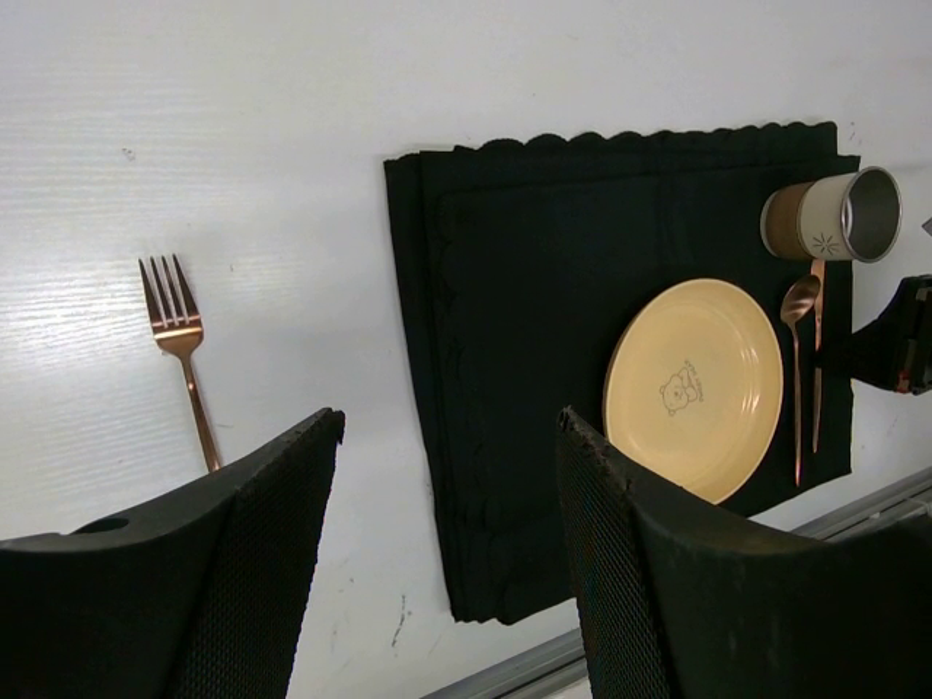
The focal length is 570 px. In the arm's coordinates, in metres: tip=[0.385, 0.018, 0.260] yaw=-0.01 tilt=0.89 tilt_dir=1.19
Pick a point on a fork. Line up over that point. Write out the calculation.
Fork: pixel (176, 324)
Where the gripper would land: (304, 355)
Offset right in the image ≈ -0.074 m
Offset up in the image ≈ 0.021 m
Image right, in the arm's axes = (cos(yaw), sin(yaw)) = (cos(-0.01), sin(-0.01)) = (1.000, -0.010)
Image up, in the arm's axes = (-sin(yaw), cos(yaw)) = (0.010, 1.000)
Move = offset right · image right + offset up · image up = -0.074 · (1.000, -0.010) + 0.021 · (0.010, 1.000) = (-0.074, 0.022) m
New position = tip + move = (0.385, 0.018) + (-0.074, 0.022) = (0.311, 0.040) m
Length of the move = √((-0.074)² + 0.022²) = 0.077 m
Lined up before moving (within 0.02 m)? 0.077 ≥ 0.02, so no
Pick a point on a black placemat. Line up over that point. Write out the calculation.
Black placemat: pixel (522, 280)
Where the gripper would land: (304, 355)
Offset right in the image ≈ 0.157 m
Offset up in the image ≈ 0.054 m
Image right, in the arm's axes = (cos(yaw), sin(yaw)) = (cos(-0.01), sin(-0.01)) = (1.000, -0.010)
Image up, in the arm's axes = (-sin(yaw), cos(yaw)) = (0.010, 1.000)
Move = offset right · image right + offset up · image up = 0.157 · (1.000, -0.010) + 0.054 · (0.010, 1.000) = (0.158, 0.052) m
New position = tip + move = (0.385, 0.018) + (0.158, 0.052) = (0.543, 0.070) m
Length of the move = √(0.158² + 0.052²) = 0.166 m
Lined up before moving (within 0.02 m)? 0.166 ≥ 0.02, so no
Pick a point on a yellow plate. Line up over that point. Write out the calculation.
Yellow plate: pixel (693, 385)
Where the gripper would land: (304, 355)
Offset right in the image ≈ 0.335 m
Offset up in the image ≈ -0.034 m
Image right, in the arm's axes = (cos(yaw), sin(yaw)) = (cos(-0.01), sin(-0.01)) = (1.000, -0.010)
Image up, in the arm's axes = (-sin(yaw), cos(yaw)) = (0.010, 1.000)
Move = offset right · image right + offset up · image up = 0.335 · (1.000, -0.010) + (-0.034) · (0.010, 1.000) = (0.335, -0.037) m
New position = tip + move = (0.385, 0.018) + (0.335, -0.037) = (0.720, -0.019) m
Length of the move = √(0.335² + (-0.037)²) = 0.337 m
Lined up before moving (within 0.02 m)? 0.337 ≥ 0.02, so no
